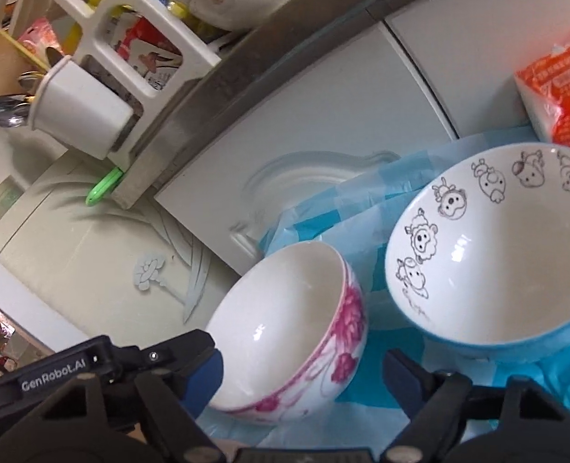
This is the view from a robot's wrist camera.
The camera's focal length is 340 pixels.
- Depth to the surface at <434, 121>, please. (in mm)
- 280 millimeters
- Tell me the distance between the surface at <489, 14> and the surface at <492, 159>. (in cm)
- 13.9 centimeters
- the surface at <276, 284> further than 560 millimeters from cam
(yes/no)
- no
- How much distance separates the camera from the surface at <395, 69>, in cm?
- 25.9 centimeters
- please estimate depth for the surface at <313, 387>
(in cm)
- 15.7 centimeters
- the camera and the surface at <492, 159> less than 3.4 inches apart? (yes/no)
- no
